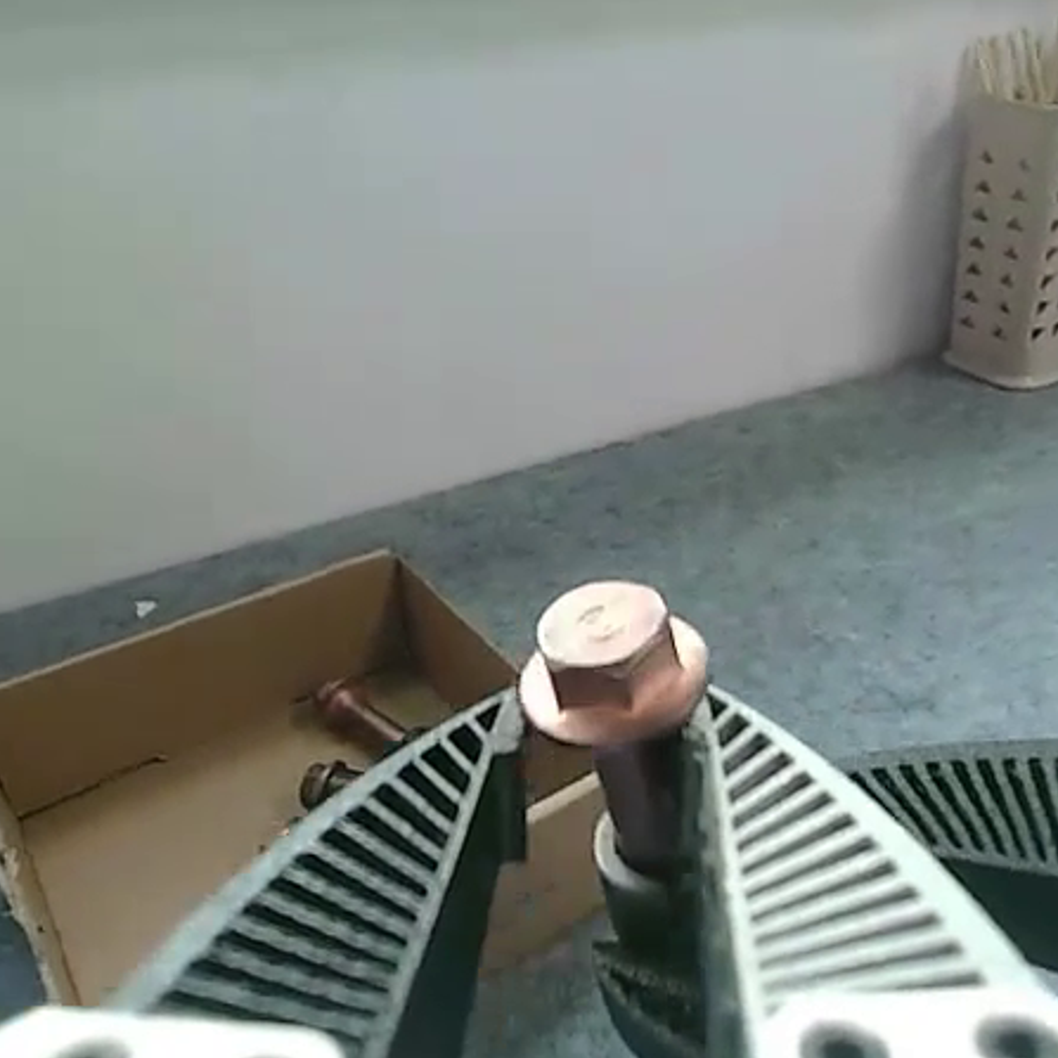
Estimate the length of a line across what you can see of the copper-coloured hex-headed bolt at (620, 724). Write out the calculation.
True size ≈ 1.7 cm
Opposite edges: (525, 709), (676, 734)
Size in pixels = √((676 − 525)² + (734 − 709)²) = 153 px
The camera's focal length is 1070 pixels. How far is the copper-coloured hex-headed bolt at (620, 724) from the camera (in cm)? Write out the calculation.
Depth = focal length × true size / size in pixels = 1070 × 1.7 / 153 = 11.9 cm
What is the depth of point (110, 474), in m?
0.468
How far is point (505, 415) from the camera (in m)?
0.552
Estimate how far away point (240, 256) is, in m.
0.454
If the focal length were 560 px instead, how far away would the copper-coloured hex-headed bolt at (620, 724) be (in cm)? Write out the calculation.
Depth = focal length × true size / size in pixels = 560 × 1.7 / 153 = 6.2 cm
